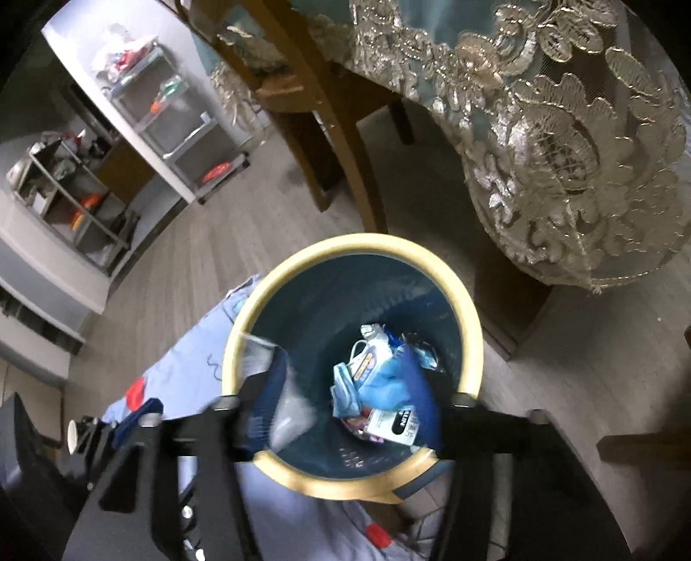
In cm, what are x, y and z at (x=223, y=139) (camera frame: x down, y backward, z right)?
(-77.6, -114.8, -64.9)

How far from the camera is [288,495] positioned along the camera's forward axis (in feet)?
0.642

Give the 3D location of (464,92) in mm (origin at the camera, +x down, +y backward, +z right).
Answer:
(-110, -110, 67)

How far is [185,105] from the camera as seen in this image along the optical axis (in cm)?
92.9

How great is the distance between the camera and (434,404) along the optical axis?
8.0cm

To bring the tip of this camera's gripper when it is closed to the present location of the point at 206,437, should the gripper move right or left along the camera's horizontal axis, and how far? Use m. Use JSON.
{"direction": "left", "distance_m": 0.041}

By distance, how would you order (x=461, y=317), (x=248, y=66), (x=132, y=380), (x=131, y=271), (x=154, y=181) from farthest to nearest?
(x=154, y=181), (x=131, y=271), (x=132, y=380), (x=248, y=66), (x=461, y=317)

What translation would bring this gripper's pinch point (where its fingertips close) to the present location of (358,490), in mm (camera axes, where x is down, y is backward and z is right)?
(119, -28, 8)

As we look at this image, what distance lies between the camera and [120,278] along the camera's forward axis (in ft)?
4.552

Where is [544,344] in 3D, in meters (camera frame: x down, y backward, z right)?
(0.104, -0.366, 0.351)

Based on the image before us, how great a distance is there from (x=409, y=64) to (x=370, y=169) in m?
0.240

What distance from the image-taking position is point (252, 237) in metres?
0.841

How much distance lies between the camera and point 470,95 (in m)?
0.107

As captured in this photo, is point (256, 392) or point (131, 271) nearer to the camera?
point (256, 392)

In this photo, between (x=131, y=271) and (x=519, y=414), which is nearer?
(x=519, y=414)

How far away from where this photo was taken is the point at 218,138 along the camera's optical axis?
1.125 metres

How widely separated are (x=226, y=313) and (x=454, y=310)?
30.1cm

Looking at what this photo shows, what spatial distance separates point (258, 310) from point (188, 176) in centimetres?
132.2

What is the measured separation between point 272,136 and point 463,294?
1.461 metres

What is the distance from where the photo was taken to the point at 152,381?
0.350 metres

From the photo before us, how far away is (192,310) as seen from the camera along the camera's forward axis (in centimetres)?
79.6

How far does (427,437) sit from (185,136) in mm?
1527

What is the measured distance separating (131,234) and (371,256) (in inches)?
92.92

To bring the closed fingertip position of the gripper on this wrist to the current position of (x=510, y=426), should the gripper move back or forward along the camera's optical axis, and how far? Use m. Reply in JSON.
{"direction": "back", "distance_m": 0.063}

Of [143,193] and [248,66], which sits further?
[143,193]

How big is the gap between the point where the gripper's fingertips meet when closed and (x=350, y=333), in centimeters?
29.8

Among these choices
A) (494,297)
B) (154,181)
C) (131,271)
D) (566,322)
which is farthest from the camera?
(154,181)
